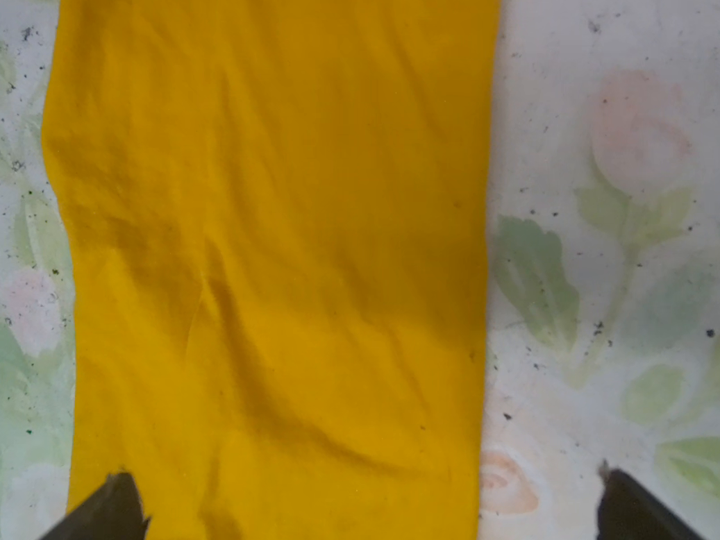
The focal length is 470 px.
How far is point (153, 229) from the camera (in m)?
0.21
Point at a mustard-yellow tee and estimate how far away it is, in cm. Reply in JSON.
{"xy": [268, 107], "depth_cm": 19.4}
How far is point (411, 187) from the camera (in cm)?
18.5
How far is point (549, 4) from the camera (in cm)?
17.7
